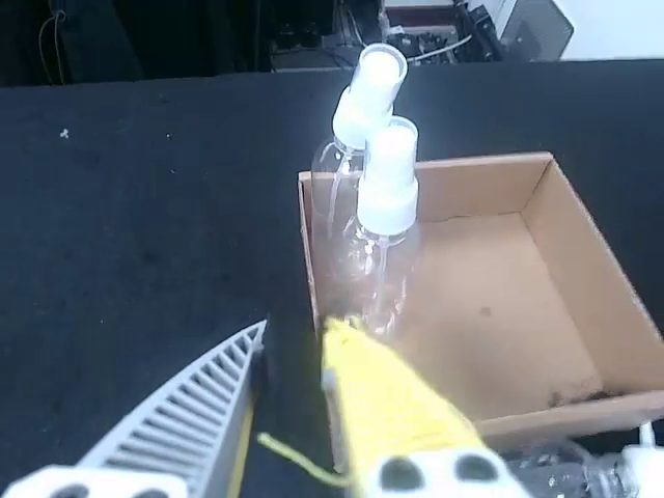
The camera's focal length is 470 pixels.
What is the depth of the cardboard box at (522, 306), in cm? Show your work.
Actual size ≈ 15.3 cm
Edges: (500, 156), (542, 436)
Size in pixels = √((542 − 500)² + (436 − 156)²) = 283 px
Depth = focal length × actual size ÷ size in pixels = 470 × 15.3 ÷ 283 = 25.4 cm
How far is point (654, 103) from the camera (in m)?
0.38
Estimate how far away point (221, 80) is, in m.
0.39
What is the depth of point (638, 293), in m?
0.29
